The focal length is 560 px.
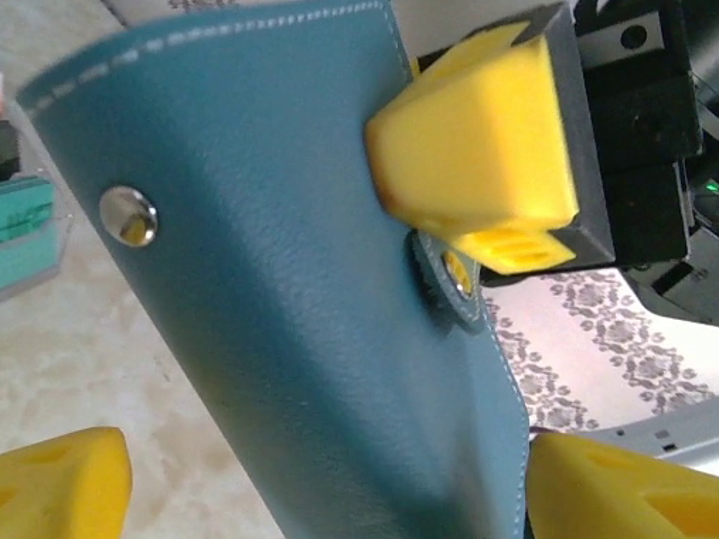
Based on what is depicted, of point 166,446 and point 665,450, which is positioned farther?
point 665,450

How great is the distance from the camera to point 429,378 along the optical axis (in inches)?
3.37

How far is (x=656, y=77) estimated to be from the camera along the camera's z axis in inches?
5.61

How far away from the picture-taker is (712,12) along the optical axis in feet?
0.611

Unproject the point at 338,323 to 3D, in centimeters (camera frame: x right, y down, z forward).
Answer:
(-0.3, 0.7, 6.8)

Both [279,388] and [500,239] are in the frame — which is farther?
[500,239]

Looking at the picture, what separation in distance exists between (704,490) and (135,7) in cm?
81.4

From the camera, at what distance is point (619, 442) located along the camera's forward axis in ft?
1.308

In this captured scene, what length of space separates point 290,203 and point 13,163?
331 millimetres

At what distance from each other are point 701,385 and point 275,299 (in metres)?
0.760

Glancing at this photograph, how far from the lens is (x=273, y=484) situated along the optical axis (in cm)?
7.7

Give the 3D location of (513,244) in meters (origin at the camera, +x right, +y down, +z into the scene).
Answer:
(0.030, -0.005, 0.113)

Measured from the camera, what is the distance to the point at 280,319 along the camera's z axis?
6.4 cm

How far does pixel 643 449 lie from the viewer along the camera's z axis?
0.389 metres

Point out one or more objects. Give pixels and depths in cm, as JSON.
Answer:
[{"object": "desk", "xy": [94, 379], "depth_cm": 33.3}, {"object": "card holder", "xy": [276, 294], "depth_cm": 6.3}]

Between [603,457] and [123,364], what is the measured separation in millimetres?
335

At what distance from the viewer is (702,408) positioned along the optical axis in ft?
1.277

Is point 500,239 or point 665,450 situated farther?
point 665,450
